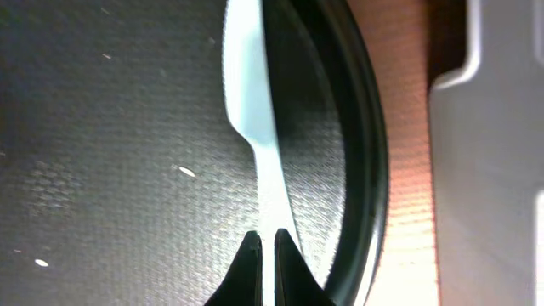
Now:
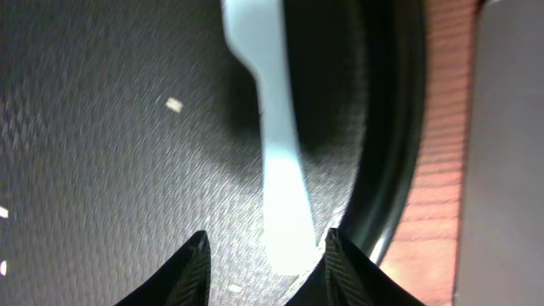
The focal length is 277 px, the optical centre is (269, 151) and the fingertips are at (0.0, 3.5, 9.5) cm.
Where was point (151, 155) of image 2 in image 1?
[168, 213]
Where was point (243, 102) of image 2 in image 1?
[242, 167]
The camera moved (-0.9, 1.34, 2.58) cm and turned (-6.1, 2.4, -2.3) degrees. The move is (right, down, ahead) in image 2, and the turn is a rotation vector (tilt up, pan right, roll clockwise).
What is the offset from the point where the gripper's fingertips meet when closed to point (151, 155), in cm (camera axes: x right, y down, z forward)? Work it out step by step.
In image 1: (168, 213)
Lens distortion: small
Without the rotation = (168, 213) rotated by (6.1, -2.4, 2.3) degrees = (155, 179)
Shift in y = 179 − 155 = 24 px
Pixels from centre = 179 − 151 = 28 px
Depth = (focal length × move down − pixels from centre × move ahead) / shift = (277 × 1.34 − 28 × 2.58) / 24 = (371.18 − 72.24) / 24 = 298.94 / 24 = 12.5 cm
Right of the camera = (x − centre x) × depth / focal length = (151 − 269) × 12.5 / 277 = -5.3 cm
Down from the camera = (y − centre y) × depth / focal length = (155 − 151) × 12.5 / 277 = 0.2 cm
From the fingertips = (right, down, depth) − fingertips = (-5.3, 0.2, 12.5) − (0.0, 3.5, 9.5) = (-5.3, -3.3, 3.0) cm
Between the fingers? no
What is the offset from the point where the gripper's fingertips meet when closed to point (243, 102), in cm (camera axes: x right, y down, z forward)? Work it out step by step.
In image 1: (242, 167)
Lens distortion: small
Without the rotation = (242, 167) rotated by (6.1, -2.4, 2.3) degrees = (230, 136)
Shift in y = 136 − 102 = 34 px
Pixels from centre = 136 − 151 = -15 px
Depth = (focal length × move down − pixels from centre × move ahead) / shift = (277 × 1.34 − (-15) × 2.58) / 34 = (371.18 − (-38.7)) / 34 = 409.88 / 34 = 12.1 cm
Right of the camera = (x − centre x) × depth / focal length = (243 − 269) × 12.1 / 277 = -1.1 cm
Down from the camera = (y − centre y) × depth / focal length = (102 − 151) × 12.1 / 277 = -2.1 cm
From the fingertips = (right, down, depth) − fingertips = (-1.1, -2.1, 12.1) − (0.0, 3.5, 9.5) = (-1.1, -5.6, 2.6) cm
Between the fingers? no
